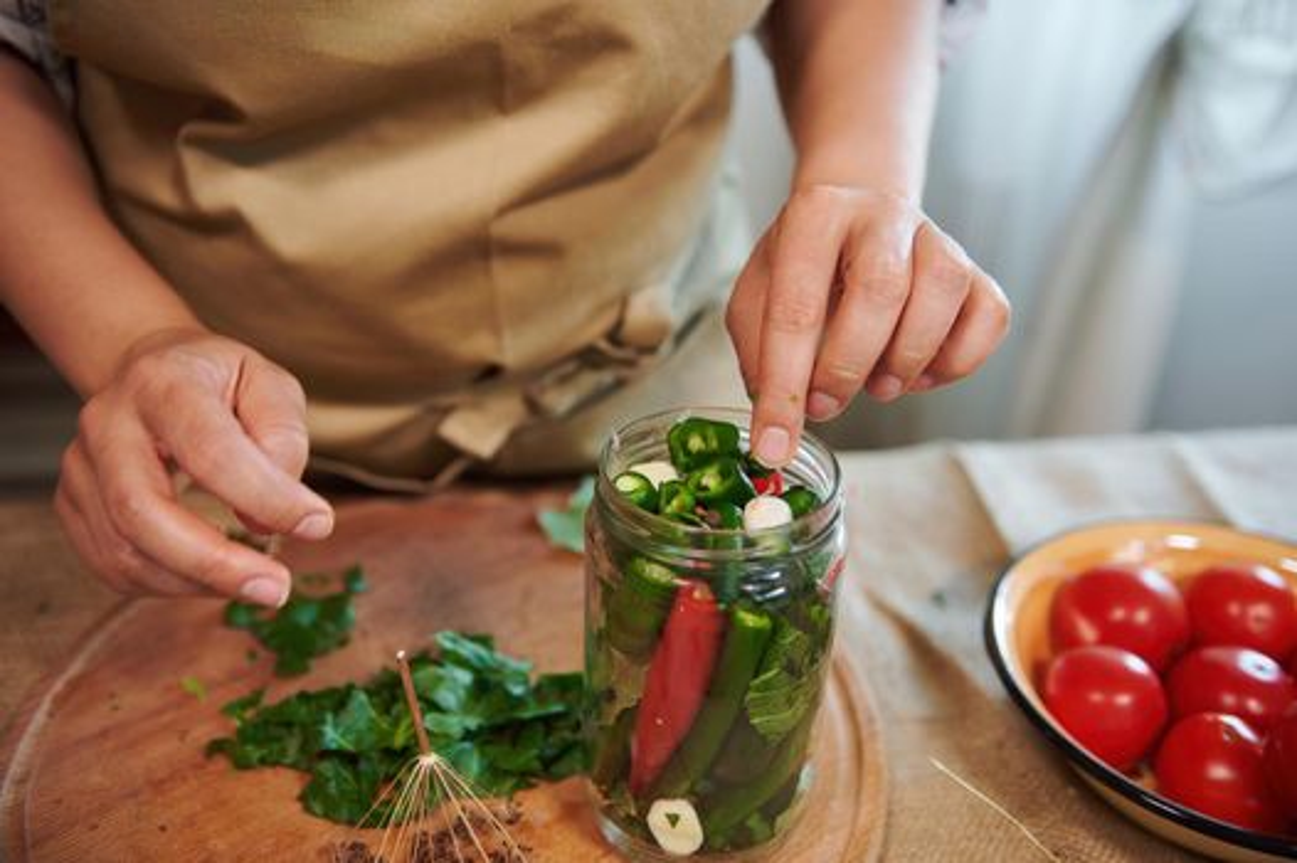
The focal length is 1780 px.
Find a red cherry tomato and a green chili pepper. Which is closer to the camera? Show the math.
Red cherry tomato: at (1120, 612), depth ≈ 77.0 cm
Green chili pepper: at (718, 701), depth ≈ 64.1 cm
Depths: 64.1 < 77.0
Closer: green chili pepper
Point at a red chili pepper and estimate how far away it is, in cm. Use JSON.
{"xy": [676, 681], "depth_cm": 64.1}
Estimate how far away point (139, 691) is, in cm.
75.2
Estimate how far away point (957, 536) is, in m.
0.898
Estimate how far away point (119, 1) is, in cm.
69.9
